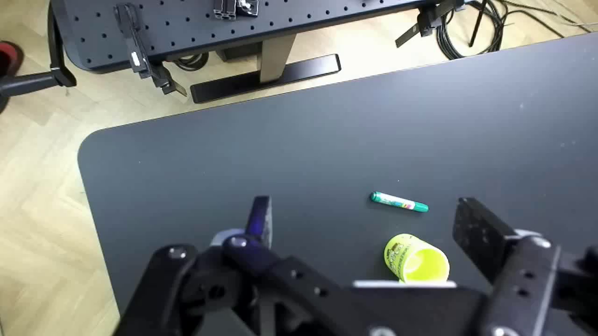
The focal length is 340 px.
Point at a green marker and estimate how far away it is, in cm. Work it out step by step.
Position in the image: (389, 199)
Opposite edges: (370, 195), (428, 209)
Size in pixels = √((428 − 370)² + (209 − 195)²) = 60 px
True size ≈ 12.3 cm
Depth = focal length × true size / size in pixels = 340 × 12.3 / 60 = 69.7 cm
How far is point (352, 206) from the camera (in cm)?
68.0
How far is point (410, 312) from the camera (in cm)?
8.7
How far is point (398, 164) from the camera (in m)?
0.69
